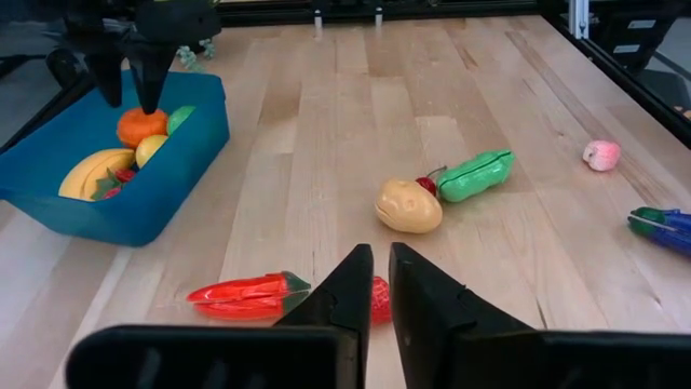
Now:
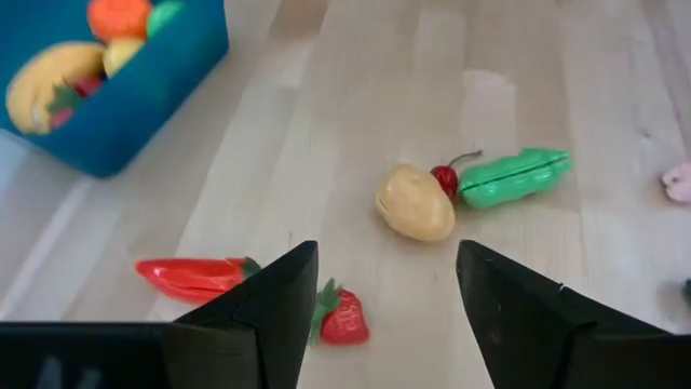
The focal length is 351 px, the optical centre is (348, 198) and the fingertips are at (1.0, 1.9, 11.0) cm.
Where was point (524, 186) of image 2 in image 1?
[485, 178]
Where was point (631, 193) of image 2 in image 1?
[566, 172]
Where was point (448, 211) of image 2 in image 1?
[435, 205]
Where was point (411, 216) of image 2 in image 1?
[408, 211]
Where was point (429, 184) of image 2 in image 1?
[415, 186]
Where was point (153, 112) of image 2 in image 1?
[180, 186]
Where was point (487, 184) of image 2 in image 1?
[458, 178]
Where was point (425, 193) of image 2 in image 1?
[415, 194]
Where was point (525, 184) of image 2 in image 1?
[485, 176]
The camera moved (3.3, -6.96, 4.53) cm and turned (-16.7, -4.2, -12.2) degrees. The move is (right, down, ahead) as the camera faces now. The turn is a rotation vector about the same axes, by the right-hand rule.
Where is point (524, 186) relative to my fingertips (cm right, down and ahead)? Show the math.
Same point in image 1: (485, 178)
Lens distortion: small
Corrected for the turn = (485, 178) rotated by (16.7, 4.2, 12.2) degrees = (536, 105)
Shift in y = 105 - 186 = -81 px
Pixels from centre = 105 - 198 = -93 px
Depth = (focal length * move down - pixels from centre * move ahead) / shift = (351 * (-6.96) - (-93) * 4.53) / (-81) = (-2442.96 - (-421.29)) / (-81) = -2021.67 / (-81) = 25.0 cm
Right of the camera = (x - centre x) * depth / focal length = (524 - 348) * 25.0 / 351 = 12.5 cm
Down from the camera = (y - centre y) * depth / focal length = (186 - 198) * 25.0 / 351 = -0.9 cm
Offset = (right, down, depth) - fingertips = (12.5, -0.9, 25.0) - (1.0, 1.9, 11.0) = (11.5, -2.8, 14.0) cm
If I closed now, would that point be between the fingertips? no
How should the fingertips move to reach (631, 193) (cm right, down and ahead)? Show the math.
Same point in image 1: (566, 172)
Lens distortion: small
Corrected for the turn = (566, 172) rotated by (16.7, 4.2, 12.2) degrees = (627, 117)
Shift in y = 117 - 193 = -76 px
Pixels from centre = 117 - 198 = -81 px
Depth = (focal length * move down - pixels from centre * move ahead) / shift = (351 * (-6.96) - (-81) * 4.53) / (-76) = (-2442.96 - (-366.93)) / (-76) = -2076.03 / (-76) = 27.3 cm
Right of the camera ≈ 22.3 cm
Down from the camera ≈ -0.3 cm
Offset = (right, down, depth) - fingertips = (22.3, -0.3, 27.3) - (1.0, 1.9, 11.0) = (21.3, -2.2, 16.3) cm
If I closed now, would that point be between the fingertips? no
